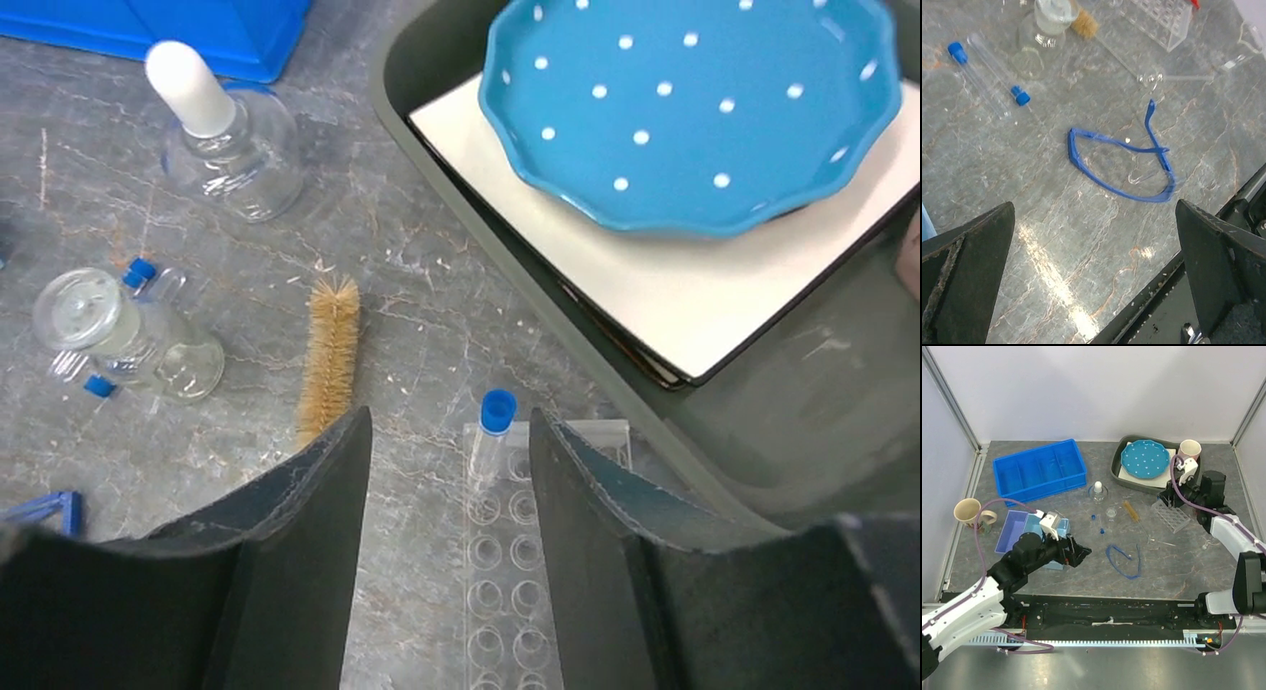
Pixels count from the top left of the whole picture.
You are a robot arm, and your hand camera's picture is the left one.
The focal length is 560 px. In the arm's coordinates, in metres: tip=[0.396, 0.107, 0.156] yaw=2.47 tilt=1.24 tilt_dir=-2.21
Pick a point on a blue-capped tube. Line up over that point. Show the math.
Blue-capped tube: at (497, 432)
Going straight down, the gripper lands at: (475, 491)
Gap right in the image ≈ 0.011 m
Gap up in the image ≈ 0.012 m
Image right, in the arm's axes = (cos(yaw), sin(yaw)) = (cos(2.47), sin(2.47)) = (-0.783, 0.622)
Image up, in the arm's axes = (-sin(yaw), cos(yaw)) = (-0.622, -0.783)
Move = gap right × image right + gap up × image up = 0.011 × (-0.783, 0.622) + 0.012 × (-0.622, -0.783) = (-0.016, -0.003) m
New position = tip + move = (0.396, 0.107) + (-0.016, -0.003) = (0.380, 0.104) m
Distance to move = √((-0.016)² + (-0.003)²) = 0.016 m
Lined up to begin with (within 0.02 m)? 0.016 < 0.02, so yes
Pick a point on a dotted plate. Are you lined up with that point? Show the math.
Dotted plate: at (690, 100)
Going straight down, the gripper lands at: (475, 491)
Gap right in the image ≈ 0.116 m
Gap up in the image ≈ 0.184 m
Image right, in the arm's axes = (cos(yaw), sin(yaw)) = (cos(2.47), sin(2.47)) = (-0.783, 0.622)
Image up, in the arm's axes = (-sin(yaw), cos(yaw)) = (-0.622, -0.783)
Move = gap right × image right + gap up × image up = 0.116 × (-0.783, 0.622) + 0.184 × (-0.622, -0.783) = (-0.205, -0.072) m
New position = tip + move = (0.396, 0.107) + (-0.205, -0.072) = (0.191, 0.035) m
Distance to move = √((-0.205)² + (-0.072)²) = 0.217 m
Lined up (within 0.02 m)? 0.217 ≥ 0.02, so no
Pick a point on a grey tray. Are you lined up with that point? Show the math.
Grey tray: at (497, 250)
Going straight down, the gripper lands at: (475, 491)
Gap right in the image ≈ 0.014 m
Gap up in the image ≈ 0.098 m
Image right, in the arm's axes = (cos(yaw), sin(yaw)) = (cos(2.47), sin(2.47)) = (-0.783, 0.622)
Image up, in the arm's axes = (-sin(yaw), cos(yaw)) = (-0.622, -0.783)
Move = gap right × image right + gap up × image up = 0.014 × (-0.783, 0.622) + 0.098 × (-0.622, -0.783) = (-0.072, -0.068) m
New position = tip + move = (0.396, 0.107) + (-0.072, -0.068) = (0.324, 0.039) m
Distance to move = √((-0.072)² + (-0.068)²) = 0.099 m
Lined up (within 0.02 m)? 0.099 ≥ 0.02, so no
